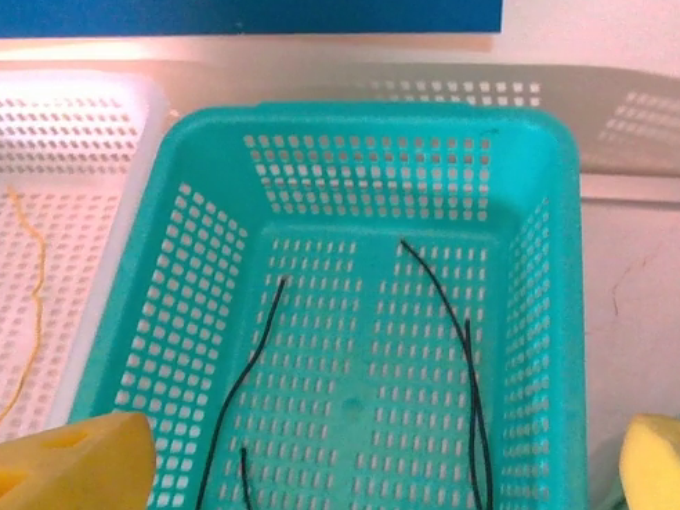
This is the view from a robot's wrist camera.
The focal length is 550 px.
Which way must you shift to be aligned with the teal basket at (304, 192): left or right? -> Left.
Lateral offset direction of the white basket at (71, 137) relative to the TCP: left or right? -> Left.
Along the gripper's pointing direction, how far is the fingertip plane from the white basket at (71, 137)? -> ~14 inches.
How far must the end effector move forward until its tips are level with the teal basket at (304, 192)? -> ~12 inches.
